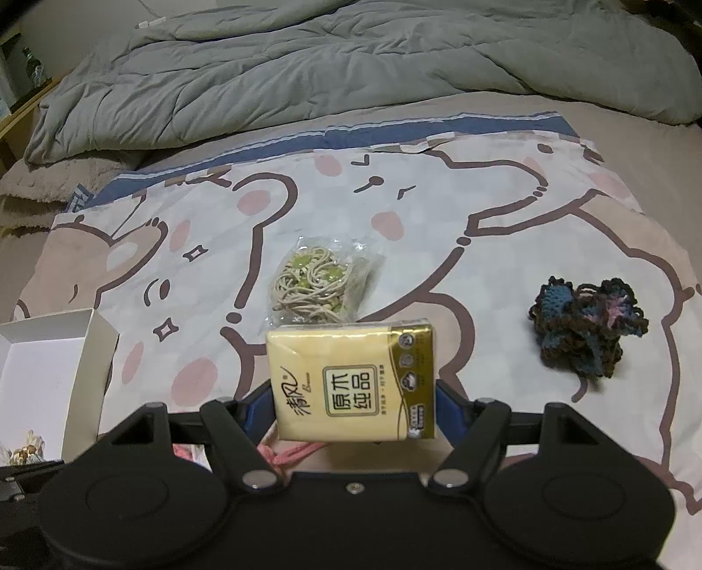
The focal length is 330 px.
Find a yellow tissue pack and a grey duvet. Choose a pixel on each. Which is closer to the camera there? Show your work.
Yellow tissue pack: at (362, 380), depth: about 12.1 cm
Grey duvet: at (191, 78), depth: about 47.7 cm
Depths: 12.1 < 47.7
Closer to the camera: yellow tissue pack
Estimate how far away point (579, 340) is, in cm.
18.1
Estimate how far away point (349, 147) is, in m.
0.41
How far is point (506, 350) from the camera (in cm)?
23.2
